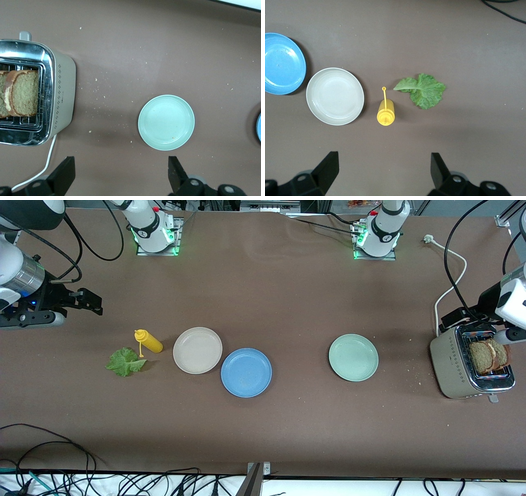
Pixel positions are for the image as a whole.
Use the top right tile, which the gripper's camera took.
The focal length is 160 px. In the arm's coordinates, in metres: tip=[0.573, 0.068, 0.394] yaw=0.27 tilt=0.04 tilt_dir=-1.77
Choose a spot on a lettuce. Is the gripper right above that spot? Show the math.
Lettuce: pixel (424, 90)
Spot straight below the gripper: (394, 98)
Error right in the picture ≈ 0.100 m
Error up in the picture ≈ 0.028 m
Picture right, in the arm's axes = (cos(yaw), sin(yaw)) = (cos(0.27), sin(0.27)) = (0.964, 0.267)
Picture up, in the arm's axes = (-sin(yaw), cos(yaw)) = (-0.267, 0.964)
Move = error right * picture right + error up * picture up = 0.100 * (0.964, 0.267) + 0.028 * (-0.267, 0.964) = (0.089, 0.054) m
Target = tip + move = (0.573, 0.068) + (0.089, 0.054) = (0.662, 0.122) m
Length of the move = sqrt(0.089^2 + 0.054^2) = 0.104 m
Lined up (within 0.02 m)? 0.104 >= 0.02, so no
